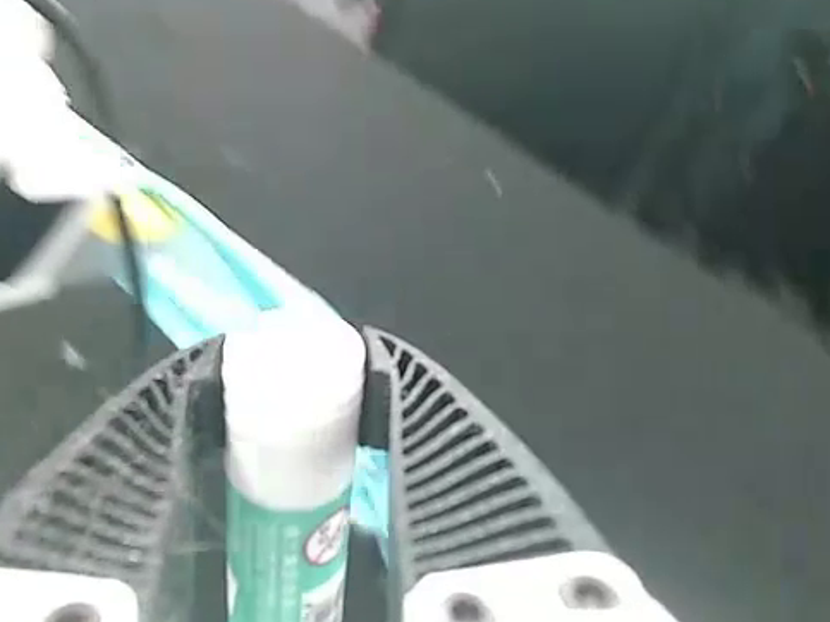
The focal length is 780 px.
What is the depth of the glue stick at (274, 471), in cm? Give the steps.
Real size: about 1.9 cm
Opposite edges: (227, 471), (353, 471)
Size in the image = 353 - 227 = 126 px
Distance from the camera = focal length * real size / size in the image = 780 * 1.9 / 126 = 11.8 cm
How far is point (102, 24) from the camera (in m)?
0.608
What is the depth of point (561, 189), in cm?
53.3
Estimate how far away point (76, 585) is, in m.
0.073
